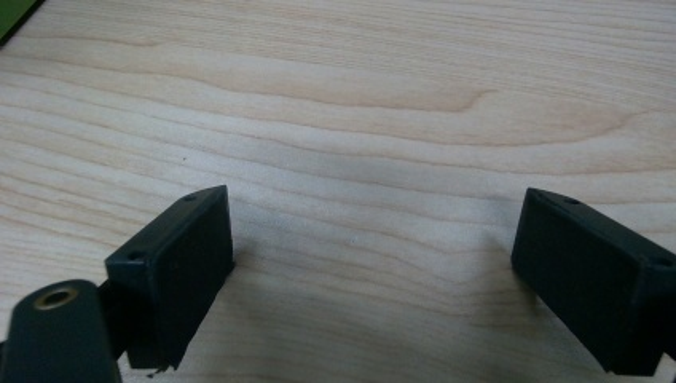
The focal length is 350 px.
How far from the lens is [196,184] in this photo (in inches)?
4.42

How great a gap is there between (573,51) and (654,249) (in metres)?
0.11

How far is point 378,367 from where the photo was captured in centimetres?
8.7

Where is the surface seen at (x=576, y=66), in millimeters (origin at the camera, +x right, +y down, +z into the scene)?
(94, -49, 135)

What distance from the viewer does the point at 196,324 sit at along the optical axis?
72 mm

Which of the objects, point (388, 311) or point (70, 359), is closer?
point (70, 359)

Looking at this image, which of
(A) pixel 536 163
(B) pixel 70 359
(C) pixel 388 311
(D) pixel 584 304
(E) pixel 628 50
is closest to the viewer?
(B) pixel 70 359

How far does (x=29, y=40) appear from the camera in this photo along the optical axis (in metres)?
0.14

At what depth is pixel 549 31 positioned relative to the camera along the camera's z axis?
0.14 m

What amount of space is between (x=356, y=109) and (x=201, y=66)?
0.07m

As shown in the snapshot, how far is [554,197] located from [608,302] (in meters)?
0.03

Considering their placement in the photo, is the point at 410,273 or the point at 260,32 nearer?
the point at 410,273

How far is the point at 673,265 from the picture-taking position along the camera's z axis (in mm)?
57

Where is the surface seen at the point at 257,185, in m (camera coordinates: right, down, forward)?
(-0.026, -0.002, 0.112)

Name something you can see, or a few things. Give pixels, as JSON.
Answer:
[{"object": "box", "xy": [15, 18]}]

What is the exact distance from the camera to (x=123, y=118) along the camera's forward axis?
0.12 m

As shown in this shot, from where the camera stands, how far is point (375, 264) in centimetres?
9.9
